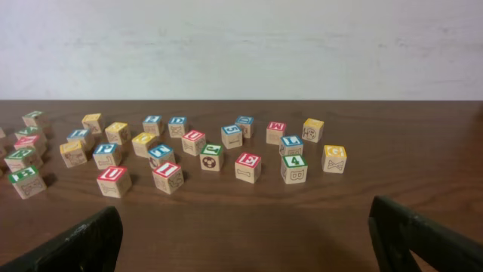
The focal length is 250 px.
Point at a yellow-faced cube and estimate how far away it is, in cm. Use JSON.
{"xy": [118, 132], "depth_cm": 44.0}
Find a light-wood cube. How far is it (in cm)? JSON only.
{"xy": [115, 182], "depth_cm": 32.4}
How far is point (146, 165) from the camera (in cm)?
40.2
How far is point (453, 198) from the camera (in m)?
0.324
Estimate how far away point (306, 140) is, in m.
0.454
